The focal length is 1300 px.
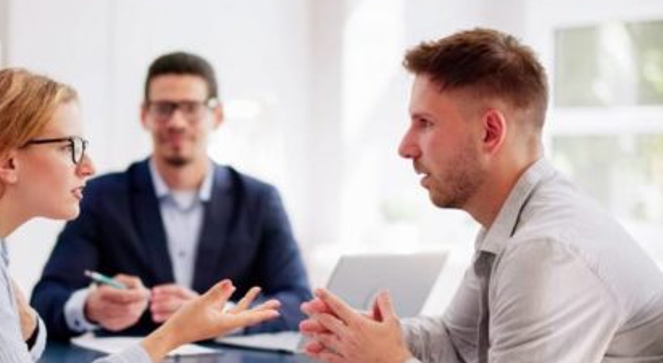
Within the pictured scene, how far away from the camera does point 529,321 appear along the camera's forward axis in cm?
186

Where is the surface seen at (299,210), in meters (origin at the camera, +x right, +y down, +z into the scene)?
(-0.14, 0.12, 5.45)

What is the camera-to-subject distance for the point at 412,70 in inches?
85.4

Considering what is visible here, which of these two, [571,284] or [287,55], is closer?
[571,284]

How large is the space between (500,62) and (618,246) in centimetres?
35

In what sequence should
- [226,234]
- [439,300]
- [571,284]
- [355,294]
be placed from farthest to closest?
1. [439,300]
2. [226,234]
3. [355,294]
4. [571,284]

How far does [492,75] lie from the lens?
2100 mm

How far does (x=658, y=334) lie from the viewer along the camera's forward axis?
2.01 metres

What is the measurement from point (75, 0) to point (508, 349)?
3.24 metres

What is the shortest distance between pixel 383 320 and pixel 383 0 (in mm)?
3307

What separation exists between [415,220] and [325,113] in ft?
2.02

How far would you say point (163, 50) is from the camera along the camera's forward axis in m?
5.01

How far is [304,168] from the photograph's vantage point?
5.48 metres

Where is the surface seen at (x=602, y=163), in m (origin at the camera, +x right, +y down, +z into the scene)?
(1.02, -0.07, 4.98)

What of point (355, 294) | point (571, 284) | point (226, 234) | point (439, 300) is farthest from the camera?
point (439, 300)

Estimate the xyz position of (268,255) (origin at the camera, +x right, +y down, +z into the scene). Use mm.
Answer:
(-172, 204, 3565)

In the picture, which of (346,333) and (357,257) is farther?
(357,257)

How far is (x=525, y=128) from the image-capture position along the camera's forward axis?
2.13 meters

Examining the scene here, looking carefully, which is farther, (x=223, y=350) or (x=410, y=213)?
(x=410, y=213)

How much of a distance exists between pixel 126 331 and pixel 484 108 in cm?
140

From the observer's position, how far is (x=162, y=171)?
355 centimetres

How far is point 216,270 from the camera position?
3508mm

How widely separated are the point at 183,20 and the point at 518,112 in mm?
3127
